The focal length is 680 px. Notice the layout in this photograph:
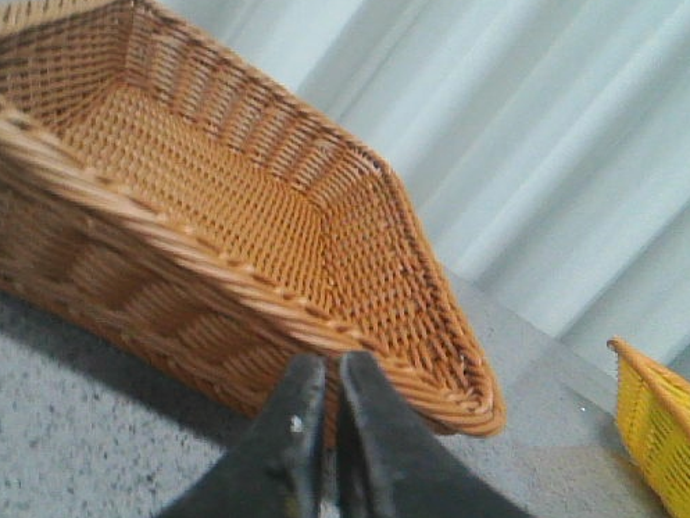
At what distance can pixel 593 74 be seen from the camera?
683 millimetres

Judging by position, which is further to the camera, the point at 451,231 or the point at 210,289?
the point at 451,231

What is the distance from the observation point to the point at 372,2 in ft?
2.053

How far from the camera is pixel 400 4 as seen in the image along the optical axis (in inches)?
25.38

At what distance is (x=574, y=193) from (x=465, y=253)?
0.444 feet

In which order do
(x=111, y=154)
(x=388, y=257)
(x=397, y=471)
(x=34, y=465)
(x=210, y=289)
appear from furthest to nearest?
1. (x=388, y=257)
2. (x=111, y=154)
3. (x=210, y=289)
4. (x=34, y=465)
5. (x=397, y=471)

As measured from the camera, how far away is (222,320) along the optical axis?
0.230 meters

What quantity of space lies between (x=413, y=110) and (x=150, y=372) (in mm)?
482

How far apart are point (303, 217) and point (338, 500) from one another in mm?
371

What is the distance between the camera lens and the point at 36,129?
0.193 metres

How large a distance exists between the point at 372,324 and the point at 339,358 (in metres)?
0.129

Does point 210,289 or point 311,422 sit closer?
point 311,422

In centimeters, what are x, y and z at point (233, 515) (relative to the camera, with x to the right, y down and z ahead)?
(-1.0, 2.4, 6.5)

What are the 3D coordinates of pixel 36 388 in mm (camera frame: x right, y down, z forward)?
(-96, 40, 215)

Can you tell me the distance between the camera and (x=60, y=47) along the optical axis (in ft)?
1.053

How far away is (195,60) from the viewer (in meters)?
0.480

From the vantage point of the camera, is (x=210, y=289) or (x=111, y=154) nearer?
(x=210, y=289)

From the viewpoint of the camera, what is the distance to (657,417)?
505 mm

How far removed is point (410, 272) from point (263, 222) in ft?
0.336

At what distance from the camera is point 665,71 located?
0.686m

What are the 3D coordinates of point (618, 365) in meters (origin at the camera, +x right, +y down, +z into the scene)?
(0.221, 0.086, 0.564)

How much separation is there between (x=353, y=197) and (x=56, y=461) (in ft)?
1.090

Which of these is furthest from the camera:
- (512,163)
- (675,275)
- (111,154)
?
(675,275)
